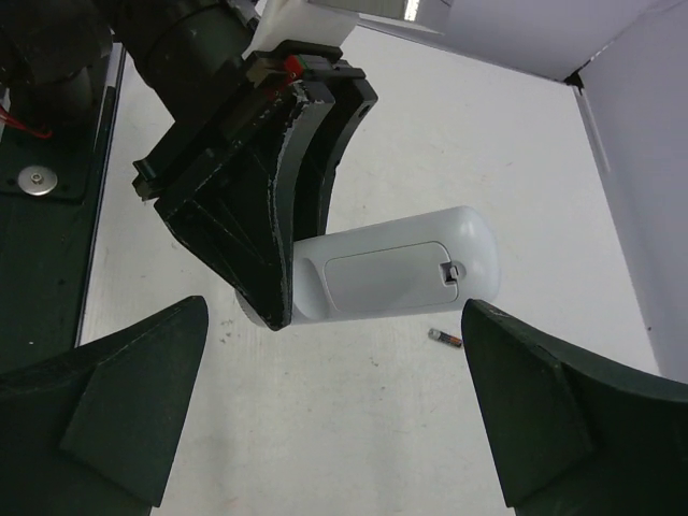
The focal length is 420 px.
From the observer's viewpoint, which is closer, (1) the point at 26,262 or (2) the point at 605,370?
(2) the point at 605,370

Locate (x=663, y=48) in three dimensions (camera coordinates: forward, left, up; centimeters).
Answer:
(64.1, -49.2, 31.7)

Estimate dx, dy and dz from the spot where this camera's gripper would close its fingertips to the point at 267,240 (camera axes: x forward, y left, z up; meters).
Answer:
(0.045, 0.031, 0.026)

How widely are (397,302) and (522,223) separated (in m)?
0.455

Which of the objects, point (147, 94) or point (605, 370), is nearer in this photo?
point (605, 370)

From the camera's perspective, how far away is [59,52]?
30.0cm

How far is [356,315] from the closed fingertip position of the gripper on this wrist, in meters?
0.053

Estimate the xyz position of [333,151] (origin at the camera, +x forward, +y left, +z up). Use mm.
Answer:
(205, 4, 51)

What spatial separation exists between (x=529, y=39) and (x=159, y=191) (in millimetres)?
743

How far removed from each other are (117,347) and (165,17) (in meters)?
0.146

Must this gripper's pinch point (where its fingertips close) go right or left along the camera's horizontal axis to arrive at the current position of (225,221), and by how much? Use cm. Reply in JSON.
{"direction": "left", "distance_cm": 5.1}

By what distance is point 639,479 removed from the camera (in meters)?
0.065

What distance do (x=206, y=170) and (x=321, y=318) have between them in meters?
0.088

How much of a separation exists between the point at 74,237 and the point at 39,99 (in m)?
0.119

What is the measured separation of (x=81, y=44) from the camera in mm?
308

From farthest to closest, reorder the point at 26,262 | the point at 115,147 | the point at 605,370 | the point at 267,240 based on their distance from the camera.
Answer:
the point at 115,147 → the point at 26,262 → the point at 267,240 → the point at 605,370

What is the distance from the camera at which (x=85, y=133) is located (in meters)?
0.400

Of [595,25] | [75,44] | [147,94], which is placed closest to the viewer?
[75,44]

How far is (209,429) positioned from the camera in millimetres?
355

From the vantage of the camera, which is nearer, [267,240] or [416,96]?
[267,240]

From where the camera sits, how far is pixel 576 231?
61.3 cm

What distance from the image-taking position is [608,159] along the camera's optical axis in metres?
0.709

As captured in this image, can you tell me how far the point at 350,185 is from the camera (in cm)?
49.6

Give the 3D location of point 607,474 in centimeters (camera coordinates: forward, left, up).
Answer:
(7.1, -4.5, -3.7)

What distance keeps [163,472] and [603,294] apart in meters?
0.628

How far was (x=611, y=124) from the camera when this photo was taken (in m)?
0.719

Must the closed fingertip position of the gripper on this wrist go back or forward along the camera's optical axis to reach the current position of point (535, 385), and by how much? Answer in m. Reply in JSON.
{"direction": "back", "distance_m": 0.054}
